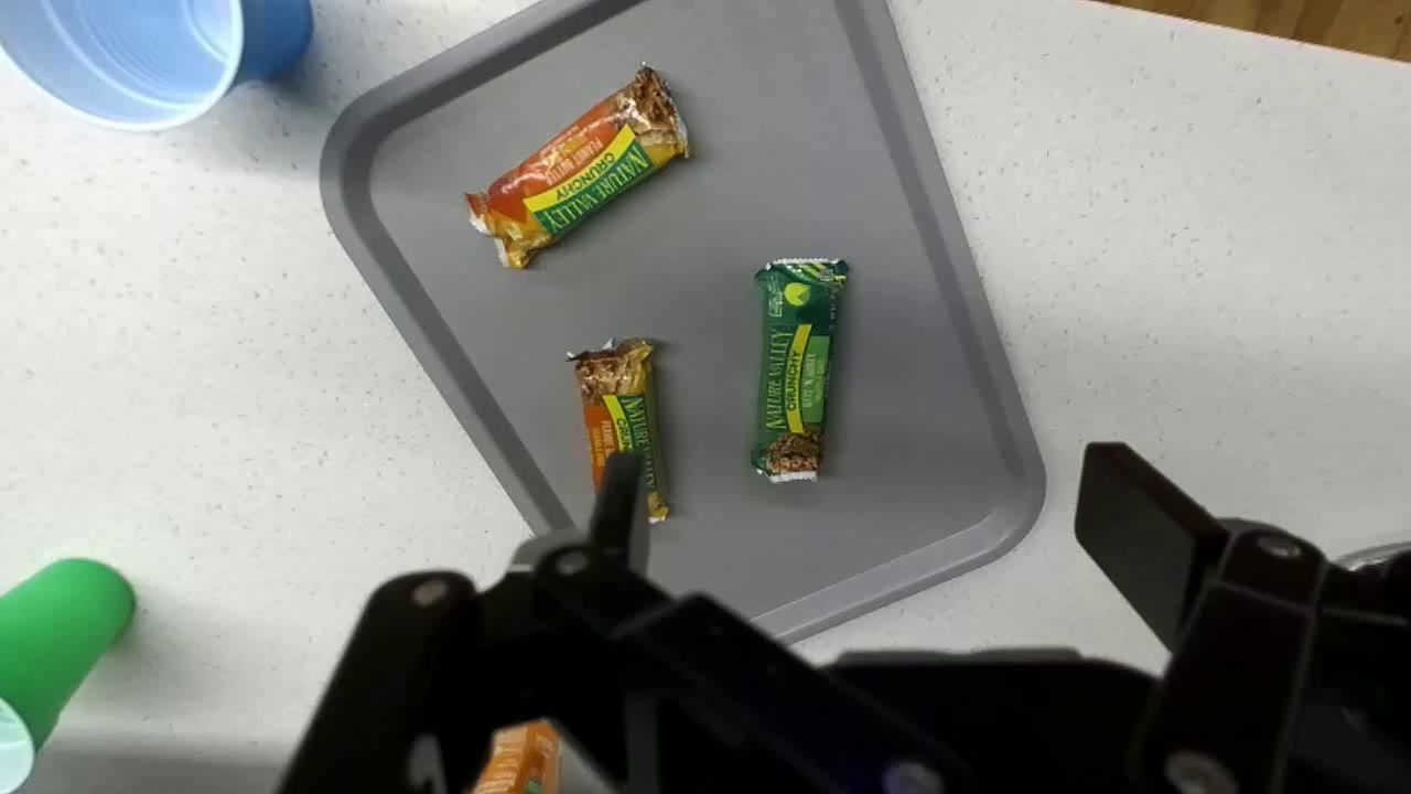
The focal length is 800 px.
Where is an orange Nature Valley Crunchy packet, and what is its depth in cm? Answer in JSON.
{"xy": [614, 147], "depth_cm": 40.5}
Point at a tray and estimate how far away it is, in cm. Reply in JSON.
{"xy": [810, 180], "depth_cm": 44.1}
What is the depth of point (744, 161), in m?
0.435
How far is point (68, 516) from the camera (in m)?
0.495
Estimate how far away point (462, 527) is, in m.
0.515
